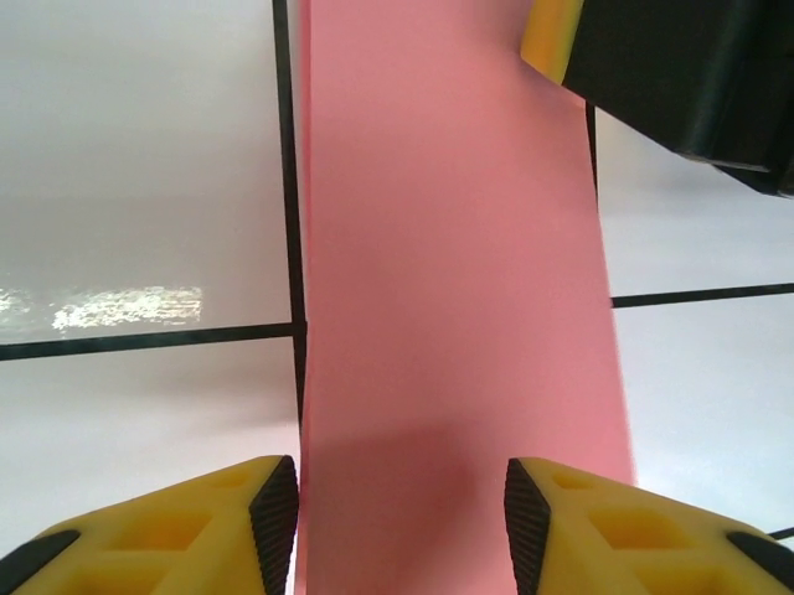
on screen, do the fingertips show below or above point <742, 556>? above
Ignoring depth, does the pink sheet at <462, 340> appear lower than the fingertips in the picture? no
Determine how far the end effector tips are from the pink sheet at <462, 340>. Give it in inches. 2.3 in
